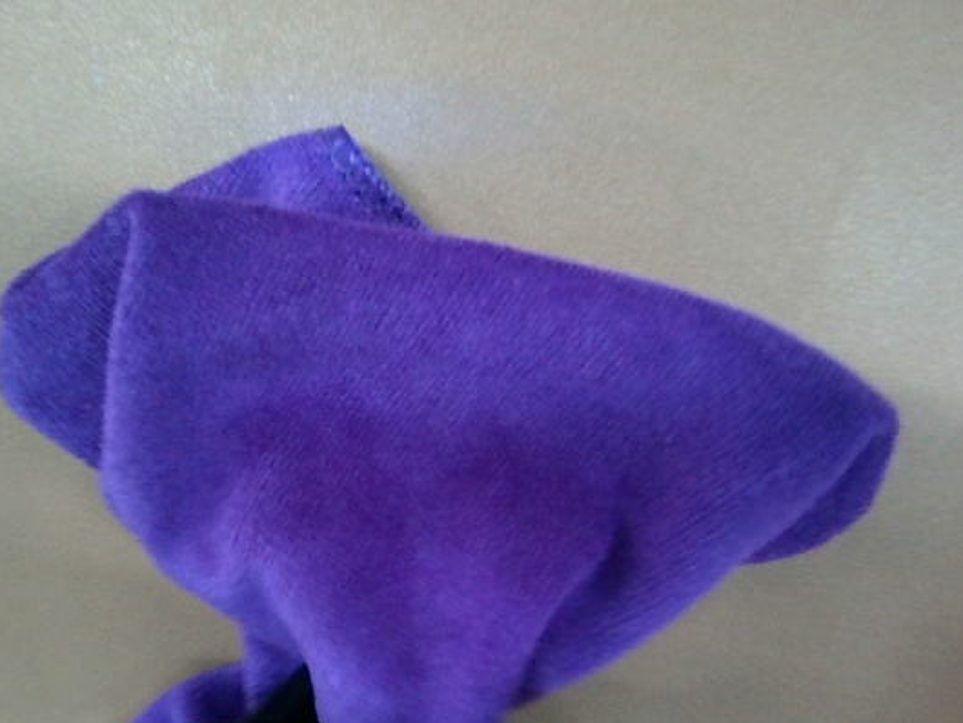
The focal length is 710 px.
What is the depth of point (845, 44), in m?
0.125
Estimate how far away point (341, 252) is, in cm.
12.0
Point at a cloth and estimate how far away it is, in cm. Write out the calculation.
Location: (452, 494)
Endpoints: (164, 193), (577, 678)
Size in the image = sqrt((577 - 164)**2 + (678 - 193)**2) = 637 px
True size ~ 11.4 cm
Depth = focal length * true size / size in the image = 710 * 11.4 / 637 = 12.7 cm
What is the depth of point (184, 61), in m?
0.130
